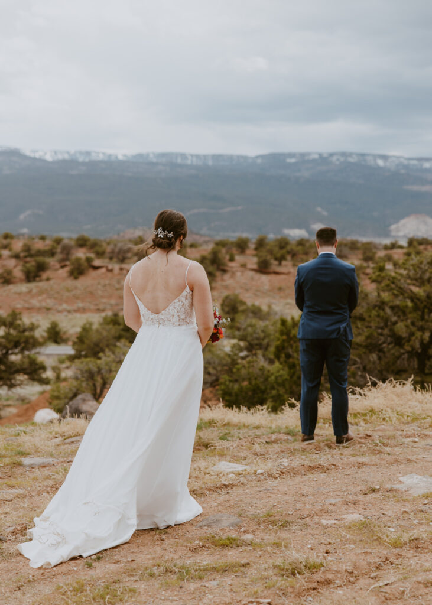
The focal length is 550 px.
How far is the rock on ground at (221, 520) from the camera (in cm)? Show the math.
Edges: (197, 525), (240, 519)
True size ≈ 33.9 cm
Size in the image = sqrt((240 - 197)^2 + (525 - 519)^2) = 43 px
Distance from the camera = focal length * true size / size in the image = 550 * 33.9 / 43 = 433.6 cm
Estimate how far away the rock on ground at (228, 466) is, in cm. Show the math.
Edges: (213, 466), (246, 469)
True size ≈ 34.3 cm
Size in the image = sqrt((246 - 213)^2 + (469 - 466)^2) = 33 px
Distance from the camera = focal length * true size / size in the image = 550 * 34.3 / 33 = 571.7 cm
